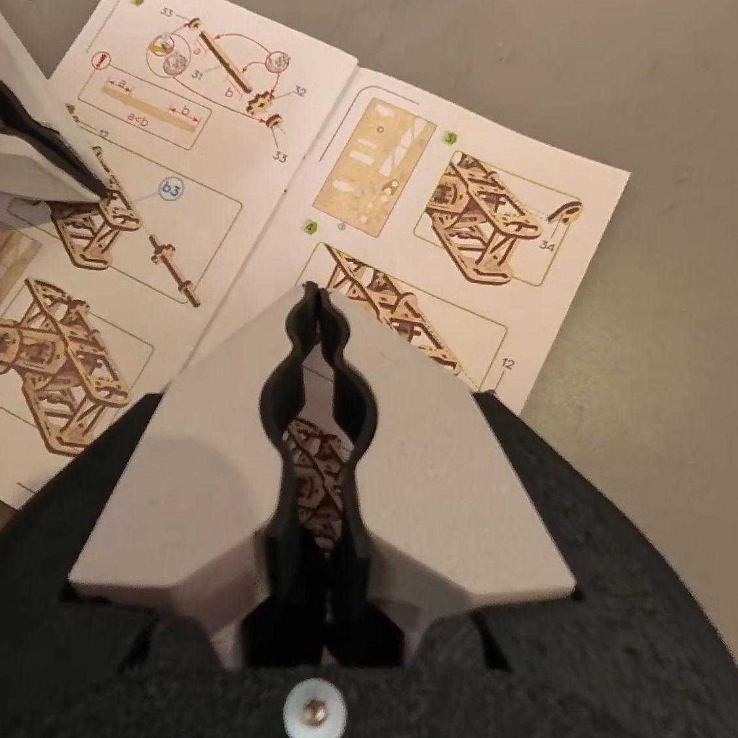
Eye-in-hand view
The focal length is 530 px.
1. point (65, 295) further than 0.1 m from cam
yep
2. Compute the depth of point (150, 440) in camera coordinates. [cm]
8.3 cm
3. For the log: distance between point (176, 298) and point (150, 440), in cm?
7.9 cm
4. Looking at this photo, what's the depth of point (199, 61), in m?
0.163 m
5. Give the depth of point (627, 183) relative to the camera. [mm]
162 mm
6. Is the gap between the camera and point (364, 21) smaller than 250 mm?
yep
